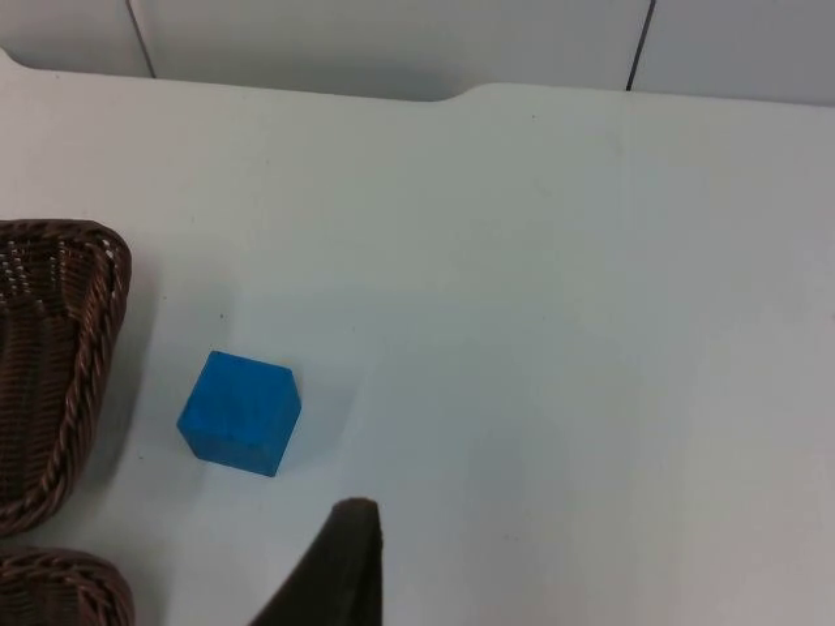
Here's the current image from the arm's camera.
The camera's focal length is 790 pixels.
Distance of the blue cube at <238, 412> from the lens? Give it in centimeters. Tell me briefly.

The blue cube at <238, 412> has a depth from the camera of 43.5 centimeters.

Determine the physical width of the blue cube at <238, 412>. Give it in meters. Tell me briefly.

Edge to edge, the blue cube at <238, 412> spans 0.066 meters.

